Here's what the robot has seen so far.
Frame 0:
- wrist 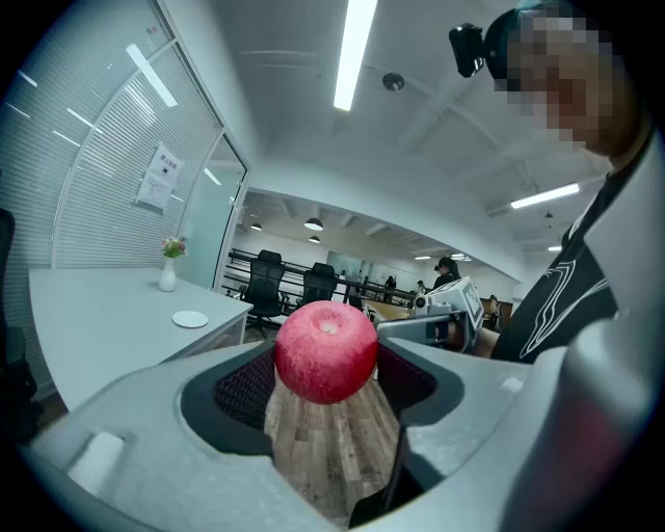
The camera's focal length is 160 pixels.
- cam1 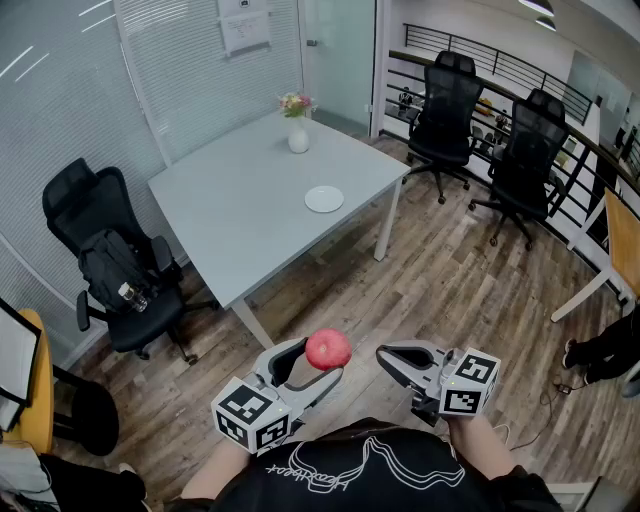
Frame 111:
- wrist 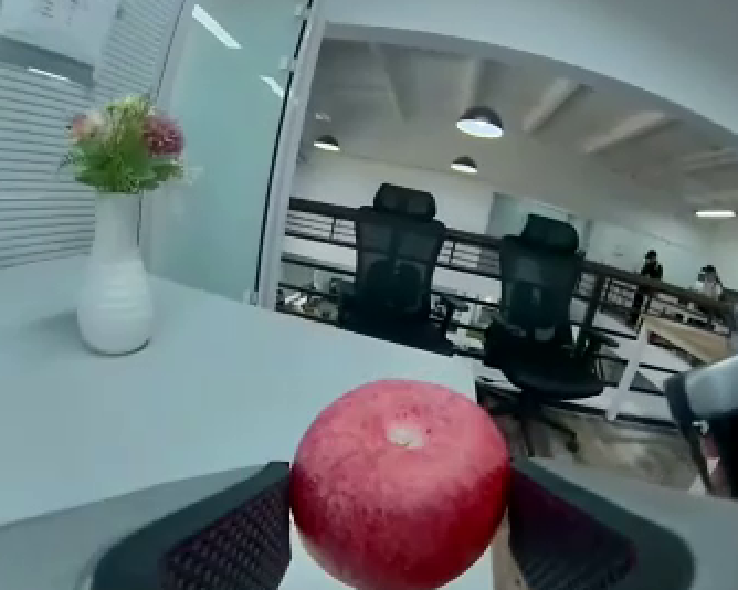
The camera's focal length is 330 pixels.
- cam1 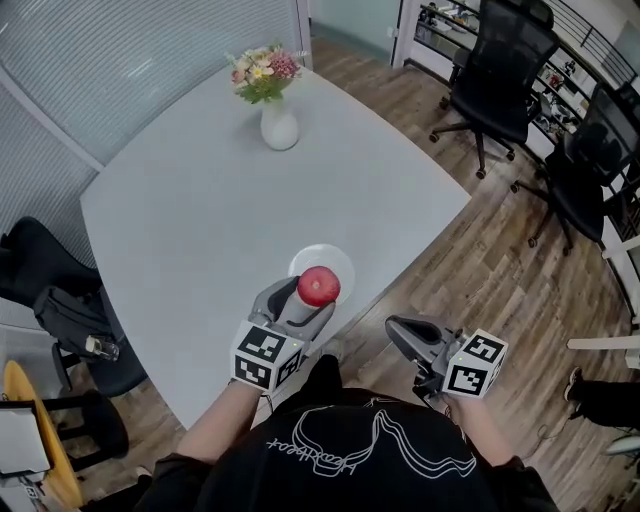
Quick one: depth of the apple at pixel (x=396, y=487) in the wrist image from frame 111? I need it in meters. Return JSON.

{"estimate_m": 0.07}

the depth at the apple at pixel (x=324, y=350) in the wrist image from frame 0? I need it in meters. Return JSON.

{"estimate_m": 0.08}

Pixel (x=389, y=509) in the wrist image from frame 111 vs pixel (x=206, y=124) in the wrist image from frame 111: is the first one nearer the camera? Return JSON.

{"estimate": true}

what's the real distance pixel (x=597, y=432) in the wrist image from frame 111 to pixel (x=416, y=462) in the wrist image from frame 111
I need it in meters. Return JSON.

{"estimate_m": 2.18}

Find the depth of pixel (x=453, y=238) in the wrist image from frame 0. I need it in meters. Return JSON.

{"estimate_m": 2.95}

